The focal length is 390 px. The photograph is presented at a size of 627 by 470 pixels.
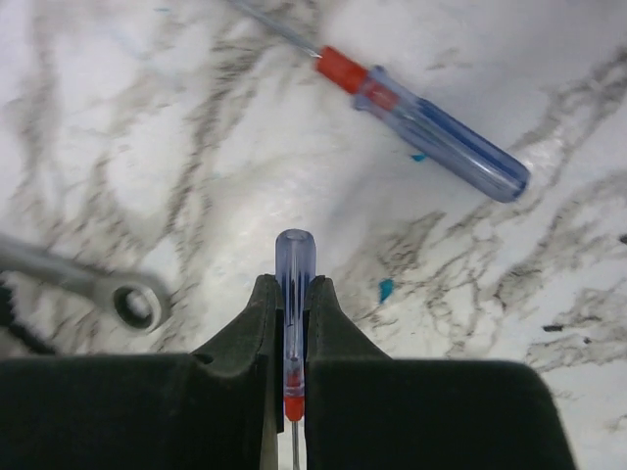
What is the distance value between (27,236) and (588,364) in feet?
1.069

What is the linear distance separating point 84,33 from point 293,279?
0.560 feet

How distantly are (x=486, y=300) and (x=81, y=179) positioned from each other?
0.230 metres

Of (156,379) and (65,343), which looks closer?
(156,379)

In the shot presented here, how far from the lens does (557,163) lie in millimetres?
167

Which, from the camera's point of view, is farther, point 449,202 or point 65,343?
point 65,343

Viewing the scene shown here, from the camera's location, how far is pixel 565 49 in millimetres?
155

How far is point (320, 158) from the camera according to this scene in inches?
7.36

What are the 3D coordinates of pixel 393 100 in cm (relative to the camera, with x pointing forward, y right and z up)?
(16.0, 3.2, 5.7)

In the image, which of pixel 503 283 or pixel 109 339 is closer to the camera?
pixel 503 283

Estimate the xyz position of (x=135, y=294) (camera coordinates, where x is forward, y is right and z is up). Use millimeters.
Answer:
(230, -108, -34)

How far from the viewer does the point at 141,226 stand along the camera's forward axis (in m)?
0.218

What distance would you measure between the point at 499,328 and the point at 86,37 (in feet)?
0.841

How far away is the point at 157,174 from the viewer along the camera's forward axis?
0.207 meters

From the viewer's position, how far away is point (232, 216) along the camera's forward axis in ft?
0.674

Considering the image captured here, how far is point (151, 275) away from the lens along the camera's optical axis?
0.743 feet

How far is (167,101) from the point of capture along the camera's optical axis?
194mm
